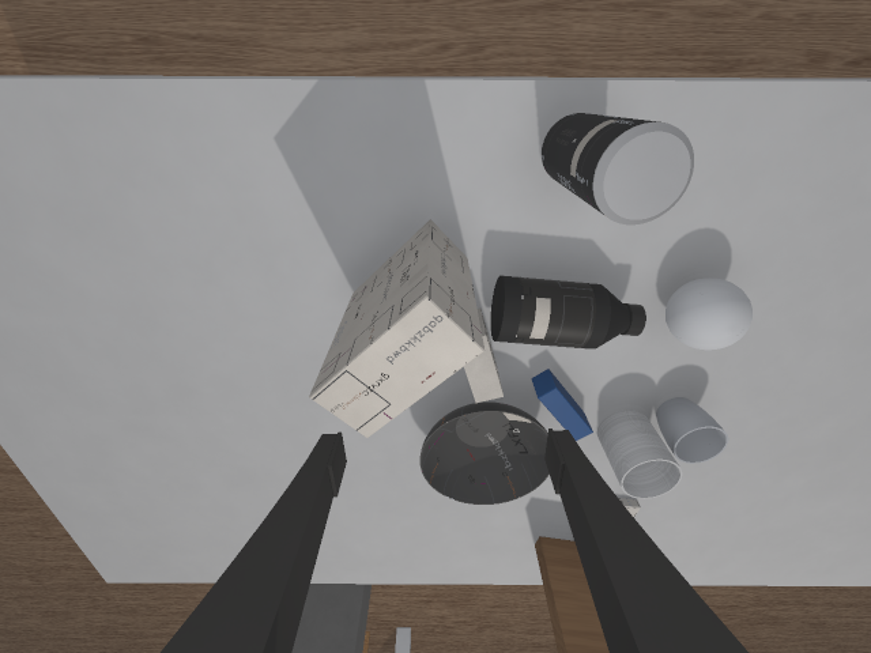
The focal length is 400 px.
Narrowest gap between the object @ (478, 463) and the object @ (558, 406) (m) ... 0.016
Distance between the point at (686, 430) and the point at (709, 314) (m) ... 0.146
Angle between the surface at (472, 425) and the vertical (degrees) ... 90
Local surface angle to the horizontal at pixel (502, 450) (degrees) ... 36
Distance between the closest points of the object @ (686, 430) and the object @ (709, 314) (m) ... 0.092
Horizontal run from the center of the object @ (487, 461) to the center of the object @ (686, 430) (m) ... 0.228
